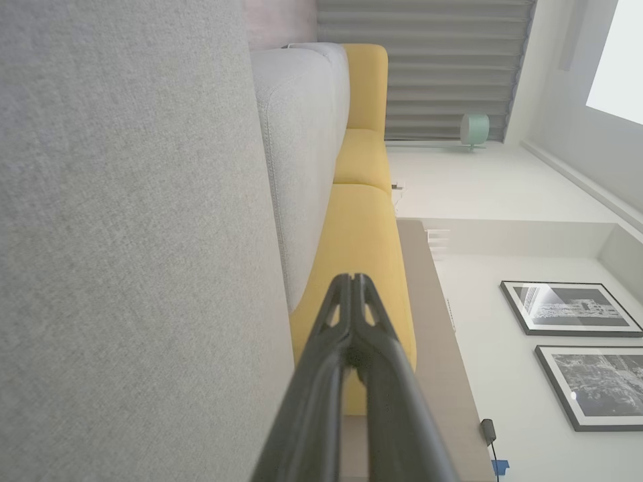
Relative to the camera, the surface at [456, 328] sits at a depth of 1.603 meters.
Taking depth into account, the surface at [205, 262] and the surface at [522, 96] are 3.975 meters apart.
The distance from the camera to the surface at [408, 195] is 2.368 meters.
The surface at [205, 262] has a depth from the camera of 0.266 meters.
